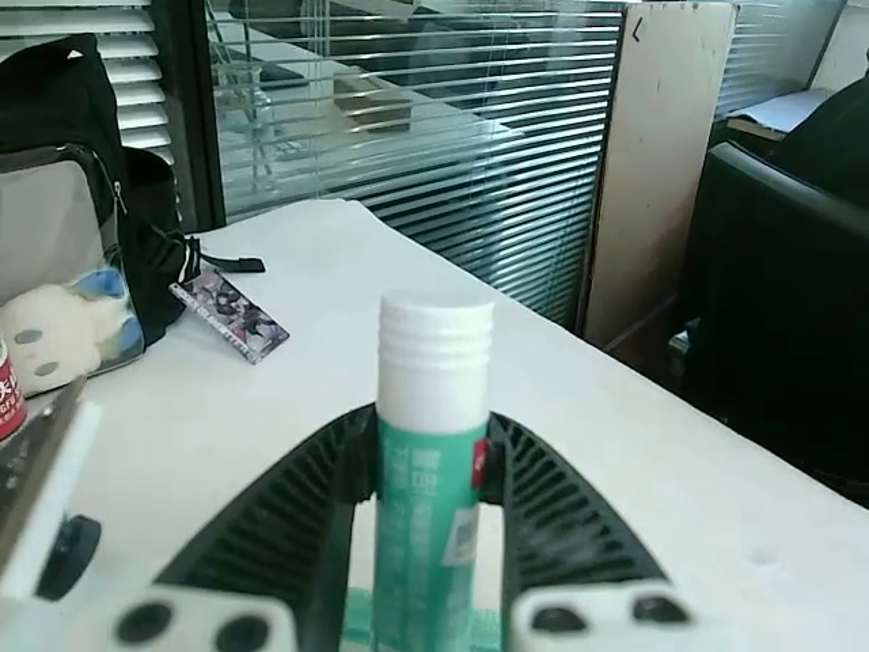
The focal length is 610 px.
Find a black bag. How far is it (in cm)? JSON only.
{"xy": [82, 151], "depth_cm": 41.9}
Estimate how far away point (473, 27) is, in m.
0.942
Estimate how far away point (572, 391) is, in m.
0.511
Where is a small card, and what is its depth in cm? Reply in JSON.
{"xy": [228, 313], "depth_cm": 51.1}
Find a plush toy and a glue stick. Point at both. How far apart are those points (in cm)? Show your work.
Plush toy: at (61, 333), depth: about 43.5 cm
Glue stick: at (432, 450), depth: about 12.3 cm
Difference in the image plane: about 27.0 cm
Depth difference = 43.5 - 12.3 = 31.2 cm
Straight-line distance = sqrt(difference in the image plane^2 + depth difference^2) = sqrt(27.0^2 + 31.2^2) = 41.3 cm
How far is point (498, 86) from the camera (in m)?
1.042
